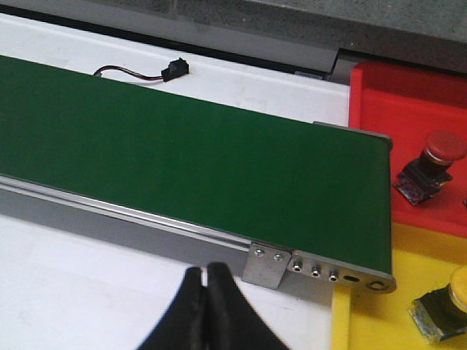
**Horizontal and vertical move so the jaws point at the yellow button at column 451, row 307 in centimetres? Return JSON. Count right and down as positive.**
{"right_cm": 18.7, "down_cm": 12.3}

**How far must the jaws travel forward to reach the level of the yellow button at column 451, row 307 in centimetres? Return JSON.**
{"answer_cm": 15.4}

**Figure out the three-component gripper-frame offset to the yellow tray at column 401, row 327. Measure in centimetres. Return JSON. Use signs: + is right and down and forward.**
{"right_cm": 17.1, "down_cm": 16.6, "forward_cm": 18.5}

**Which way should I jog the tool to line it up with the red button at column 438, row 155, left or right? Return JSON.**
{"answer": "right"}

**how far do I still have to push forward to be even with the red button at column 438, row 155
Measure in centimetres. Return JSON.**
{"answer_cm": 26.2}

